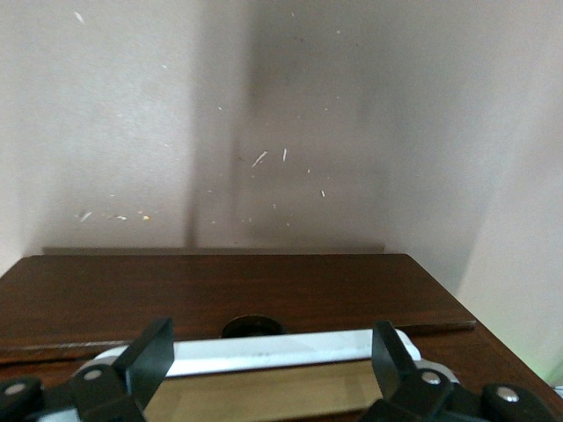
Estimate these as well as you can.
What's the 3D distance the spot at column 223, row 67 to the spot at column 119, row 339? 194 millimetres
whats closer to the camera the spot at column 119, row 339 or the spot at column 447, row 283 the spot at column 119, row 339
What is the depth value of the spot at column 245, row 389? 167 millimetres
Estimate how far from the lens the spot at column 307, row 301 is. 244 millimetres
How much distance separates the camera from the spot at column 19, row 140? 240 millimetres
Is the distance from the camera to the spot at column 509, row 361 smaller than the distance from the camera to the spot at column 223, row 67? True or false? true
